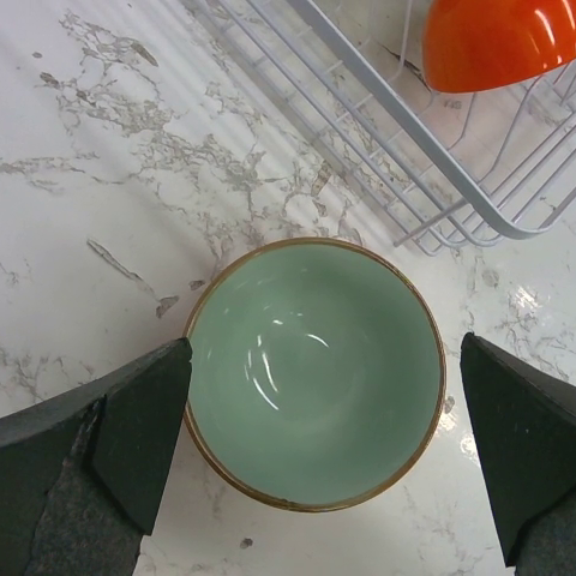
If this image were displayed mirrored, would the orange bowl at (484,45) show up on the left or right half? left
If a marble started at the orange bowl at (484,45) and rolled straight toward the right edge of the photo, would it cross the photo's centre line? no
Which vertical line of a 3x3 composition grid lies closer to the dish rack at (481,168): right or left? right
